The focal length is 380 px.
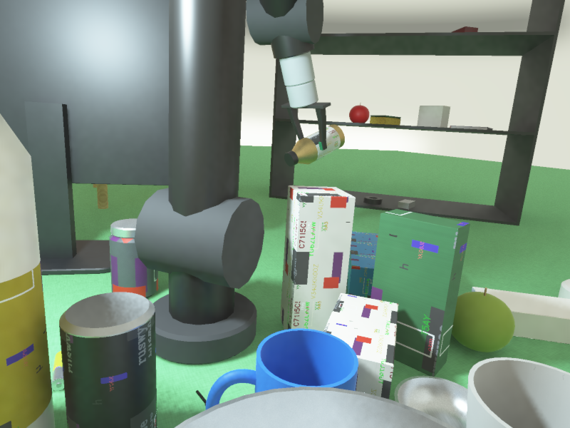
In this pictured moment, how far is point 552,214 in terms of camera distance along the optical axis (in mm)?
1455

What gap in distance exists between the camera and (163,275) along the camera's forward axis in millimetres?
659

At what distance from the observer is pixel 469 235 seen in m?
1.058

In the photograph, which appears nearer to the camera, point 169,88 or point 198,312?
point 169,88

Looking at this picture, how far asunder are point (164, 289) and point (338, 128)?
0.493 meters

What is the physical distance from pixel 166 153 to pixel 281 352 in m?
0.498

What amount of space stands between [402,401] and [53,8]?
755 mm

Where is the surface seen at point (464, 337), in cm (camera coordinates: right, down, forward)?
(22.2, 15.3, 46.7)

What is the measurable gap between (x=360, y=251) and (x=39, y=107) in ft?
1.934

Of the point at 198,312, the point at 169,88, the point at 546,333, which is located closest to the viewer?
the point at 169,88

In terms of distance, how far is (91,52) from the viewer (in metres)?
0.641

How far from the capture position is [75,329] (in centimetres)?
25.9

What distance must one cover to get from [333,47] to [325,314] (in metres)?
1.240

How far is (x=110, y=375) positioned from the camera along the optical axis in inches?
10.46

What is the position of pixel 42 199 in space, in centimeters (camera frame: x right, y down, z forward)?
(-41.9, -2.5, 65.2)

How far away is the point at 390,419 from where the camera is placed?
216mm

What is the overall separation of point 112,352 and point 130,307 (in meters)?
0.036

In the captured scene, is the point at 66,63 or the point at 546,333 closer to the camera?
the point at 546,333

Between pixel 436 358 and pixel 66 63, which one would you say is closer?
pixel 436 358

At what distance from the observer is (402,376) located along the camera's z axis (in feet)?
1.387

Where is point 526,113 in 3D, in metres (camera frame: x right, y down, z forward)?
(0.805, -0.334, 1.260)

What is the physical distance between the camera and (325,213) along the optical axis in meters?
0.435

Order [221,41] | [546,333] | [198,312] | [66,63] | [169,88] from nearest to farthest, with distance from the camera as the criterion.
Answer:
[221,41]
[169,88]
[198,312]
[546,333]
[66,63]
